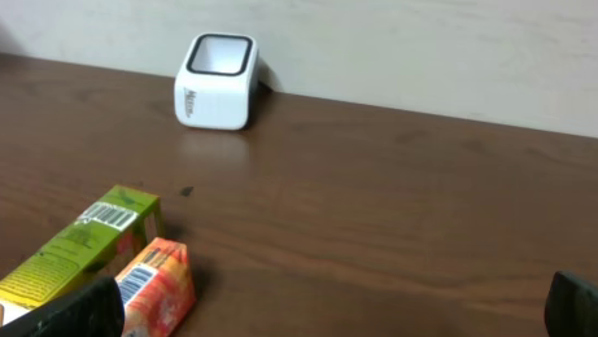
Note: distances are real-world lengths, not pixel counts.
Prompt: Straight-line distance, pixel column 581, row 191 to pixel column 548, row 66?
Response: Around 18 cm

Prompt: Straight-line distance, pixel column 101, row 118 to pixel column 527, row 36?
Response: Around 54 cm

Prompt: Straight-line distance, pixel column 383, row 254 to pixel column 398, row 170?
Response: Around 14 cm

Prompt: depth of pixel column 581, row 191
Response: Around 43 cm

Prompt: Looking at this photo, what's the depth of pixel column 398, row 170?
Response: Around 45 cm

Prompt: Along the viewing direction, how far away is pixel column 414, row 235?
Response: Around 36 cm

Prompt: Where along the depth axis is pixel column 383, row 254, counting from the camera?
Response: Around 34 cm

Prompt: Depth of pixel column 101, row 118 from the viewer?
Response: Around 53 cm

